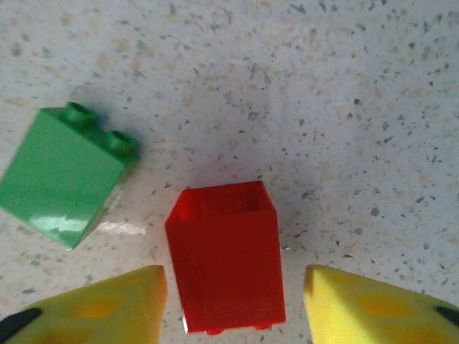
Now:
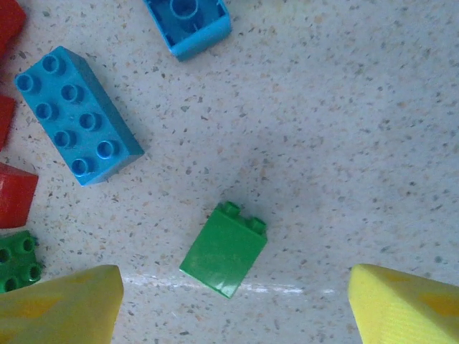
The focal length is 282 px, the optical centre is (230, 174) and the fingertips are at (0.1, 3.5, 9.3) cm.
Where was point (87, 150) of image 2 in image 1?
out of view
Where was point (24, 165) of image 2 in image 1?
out of view
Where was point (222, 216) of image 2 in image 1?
[57, 125]
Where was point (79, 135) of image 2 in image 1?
out of view
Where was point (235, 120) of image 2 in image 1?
out of view
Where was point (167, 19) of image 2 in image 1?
out of view
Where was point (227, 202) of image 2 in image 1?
[70, 104]
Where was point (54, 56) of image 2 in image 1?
out of view
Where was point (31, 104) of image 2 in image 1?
out of view
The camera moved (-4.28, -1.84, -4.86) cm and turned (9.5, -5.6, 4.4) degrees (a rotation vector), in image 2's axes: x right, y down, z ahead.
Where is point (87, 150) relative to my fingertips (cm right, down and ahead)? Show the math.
Match in image 1: out of view, so can't triangulate
Depth by eye ≈ 13.9 cm
Right of the camera = (x - centre x) × depth / focal length = (87 - 230) × 13.9 / 282 = -7.0 cm
Down from the camera = (y - centre y) × depth / focal length = (150 - 174) × 13.9 / 282 = -1.2 cm
Offset = (right, down, depth) - fingertips = (-7.0, -1.2, 13.9) - (0.1, 3.5, 9.3) = (-7.1, -4.7, 4.6) cm
If I closed now, would that point be between the fingertips? no
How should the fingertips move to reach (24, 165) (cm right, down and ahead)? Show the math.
Match in image 1: out of view, so can't triangulate
Depth by eye ≈ 16.3 cm
Right of the camera ≈ -12.1 cm
Down from the camera ≈ -0.5 cm
Offset = (right, down, depth) - fingertips = (-12.1, -0.5, 16.3) - (0.1, 3.5, 9.3) = (-12.2, -4.0, 7.0) cm
If I closed now, would that point be between the fingertips? no
